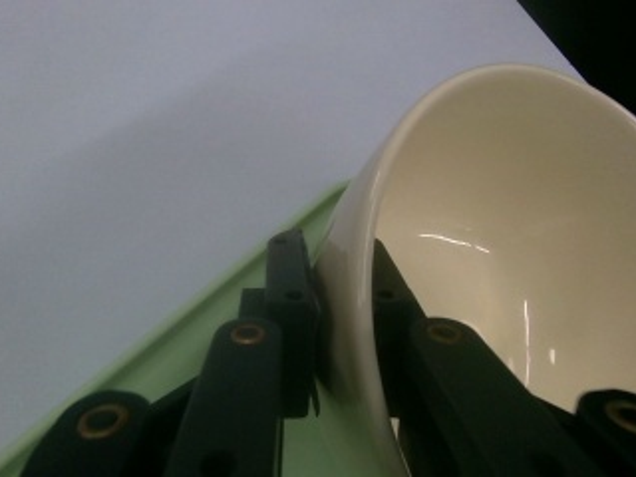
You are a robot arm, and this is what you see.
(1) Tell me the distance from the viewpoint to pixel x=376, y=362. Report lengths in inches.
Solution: 2.8 inches.
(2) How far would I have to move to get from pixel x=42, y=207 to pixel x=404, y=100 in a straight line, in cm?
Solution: Looks like 17.2 centimeters.
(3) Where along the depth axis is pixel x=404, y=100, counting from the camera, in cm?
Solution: 22.2 centimeters, roughly.
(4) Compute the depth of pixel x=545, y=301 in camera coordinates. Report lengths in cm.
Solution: Pixel x=545, y=301 sits about 14.0 centimeters away.
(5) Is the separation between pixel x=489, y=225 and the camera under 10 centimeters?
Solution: no
